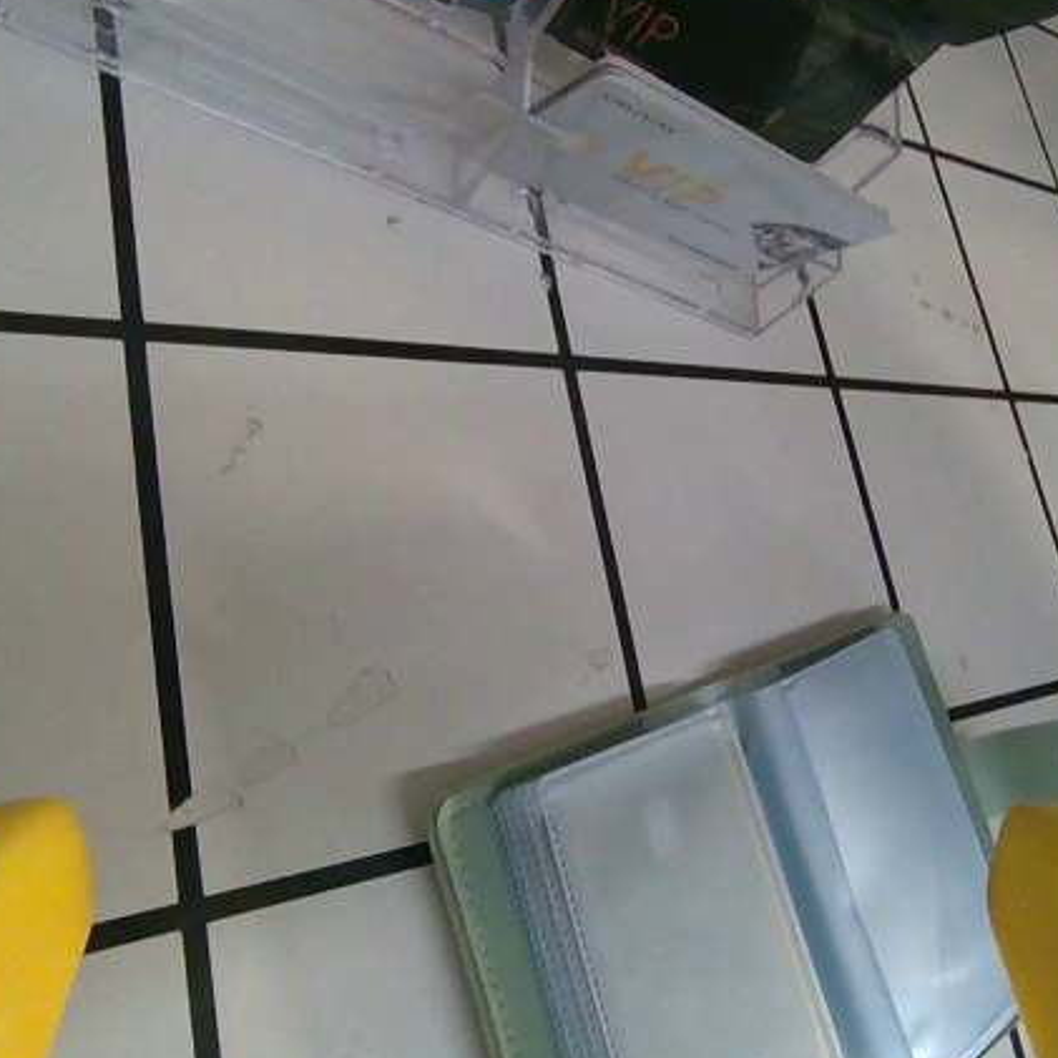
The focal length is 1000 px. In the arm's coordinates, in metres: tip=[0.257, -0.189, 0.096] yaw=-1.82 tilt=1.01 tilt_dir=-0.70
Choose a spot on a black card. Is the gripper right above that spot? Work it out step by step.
Black card: at (730, 21)
Spot straight below the gripper: (226, 876)
Error right in the image ≈ 0.074 m
Error up in the image ≈ 0.181 m
Image right, in the arm's axes = (cos(yaw), sin(yaw)) = (cos(-1.82), sin(-1.82)) = (-0.247, -0.969)
Image up, in the arm's axes = (-sin(yaw), cos(yaw)) = (0.969, -0.247)
Move = error right * image right + error up * image up = 0.074 * (-0.247, -0.969) + 0.181 * (0.969, -0.247) = (0.157, -0.116) m
Target = tip + move = (0.257, -0.189) + (0.157, -0.116) = (0.414, -0.305) m
Distance to move = sqrt(0.157^2 + (-0.116)^2) = 0.195 m
Lined up (within 0.02 m)? 0.195 >= 0.02, so no
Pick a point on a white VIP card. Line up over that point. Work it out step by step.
White VIP card: at (692, 172)
Spot straight below the gripper: (226, 876)
Error right in the image ≈ 0.076 m
Error up in the image ≈ 0.149 m
Image right, in the arm's axes = (cos(yaw), sin(yaw)) = (cos(-1.82), sin(-1.82)) = (-0.247, -0.969)
Image up, in the arm's axes = (-sin(yaw), cos(yaw)) = (0.969, -0.247)
Move = error right * image right + error up * image up = 0.076 * (-0.247, -0.969) + 0.149 * (0.969, -0.247) = (0.126, -0.110) m
Target = tip + move = (0.257, -0.189) + (0.126, -0.110) = (0.383, -0.299) m
Distance to move = sqrt(0.126^2 + (-0.110)^2) = 0.167 m
Lined up to begin with (within 0.02 m)? 0.167 >= 0.02, so no
